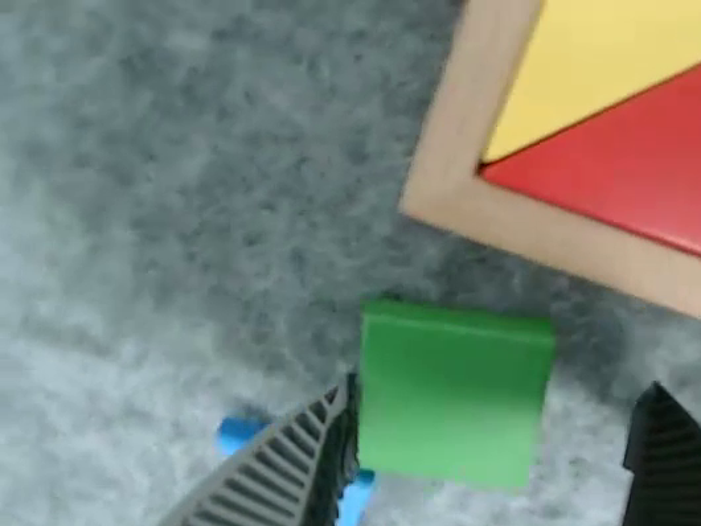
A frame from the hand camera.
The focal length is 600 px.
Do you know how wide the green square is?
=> 3.4 centimetres.
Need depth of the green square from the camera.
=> 11.0 centimetres.
